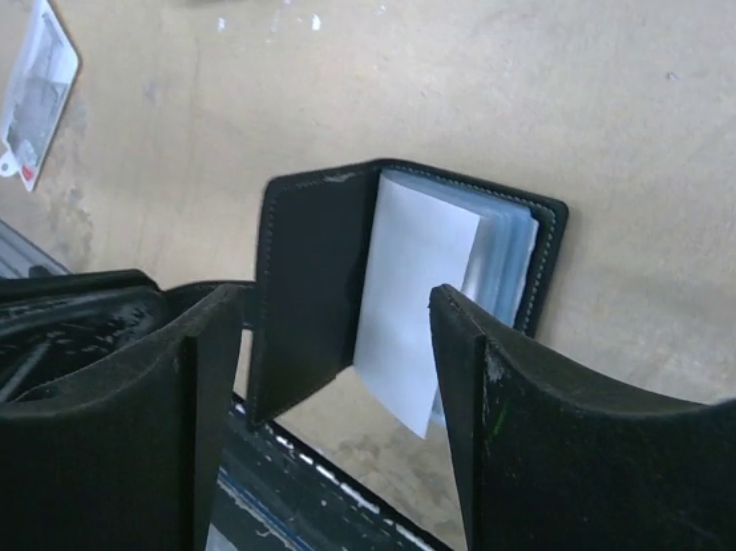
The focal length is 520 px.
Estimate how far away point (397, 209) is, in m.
0.208
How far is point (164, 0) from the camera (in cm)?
31.9
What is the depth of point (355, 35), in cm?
23.5
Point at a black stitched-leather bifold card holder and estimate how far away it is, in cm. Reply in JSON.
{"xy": [359, 239], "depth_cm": 21.8}
